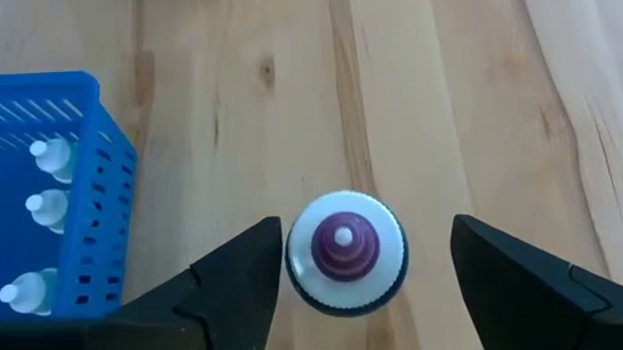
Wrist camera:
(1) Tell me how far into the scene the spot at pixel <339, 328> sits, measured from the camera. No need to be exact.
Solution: 7 in
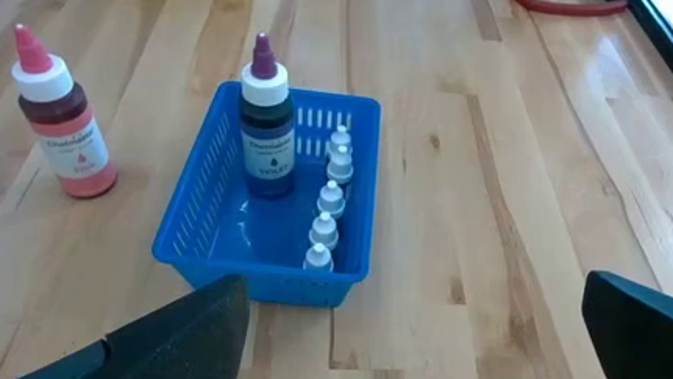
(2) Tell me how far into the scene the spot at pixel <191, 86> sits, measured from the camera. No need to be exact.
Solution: 18 in
